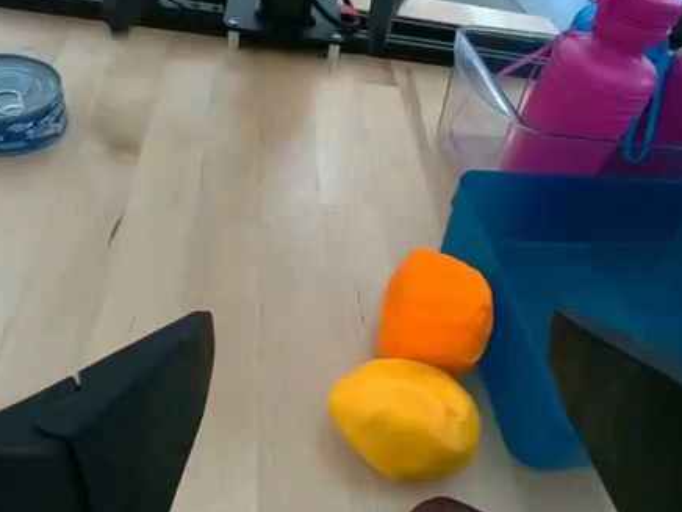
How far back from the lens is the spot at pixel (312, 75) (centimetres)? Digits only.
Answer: 51.9
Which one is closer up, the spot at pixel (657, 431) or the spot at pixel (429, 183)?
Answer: spot at pixel (657, 431)
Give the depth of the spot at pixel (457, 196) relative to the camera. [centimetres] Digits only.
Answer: 34.6
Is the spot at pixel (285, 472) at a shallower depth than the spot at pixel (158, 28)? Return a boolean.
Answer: True
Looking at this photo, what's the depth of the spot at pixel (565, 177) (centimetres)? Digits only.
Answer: 36.8
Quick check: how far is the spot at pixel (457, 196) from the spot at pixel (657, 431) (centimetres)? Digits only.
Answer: 27.9
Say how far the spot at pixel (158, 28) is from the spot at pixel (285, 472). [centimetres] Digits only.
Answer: 46.3
